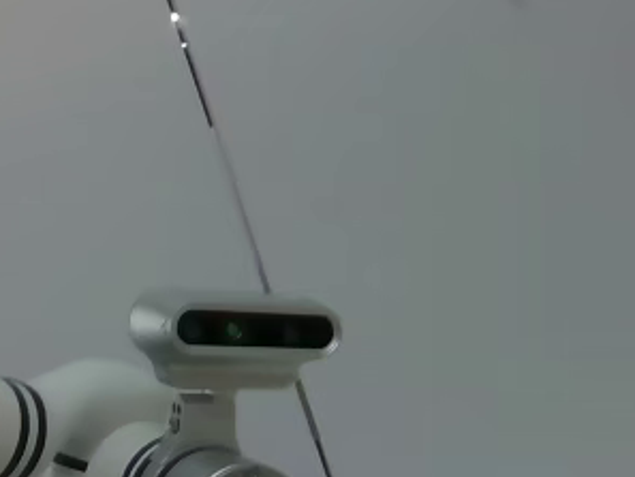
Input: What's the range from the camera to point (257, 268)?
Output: About 0.901 m
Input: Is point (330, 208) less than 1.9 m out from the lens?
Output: Yes
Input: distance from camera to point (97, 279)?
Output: About 0.886 m
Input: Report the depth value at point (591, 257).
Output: About 0.932 m
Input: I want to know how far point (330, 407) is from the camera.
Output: About 0.908 m
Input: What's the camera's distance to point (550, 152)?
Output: About 0.928 m
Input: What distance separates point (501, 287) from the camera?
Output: About 0.924 m
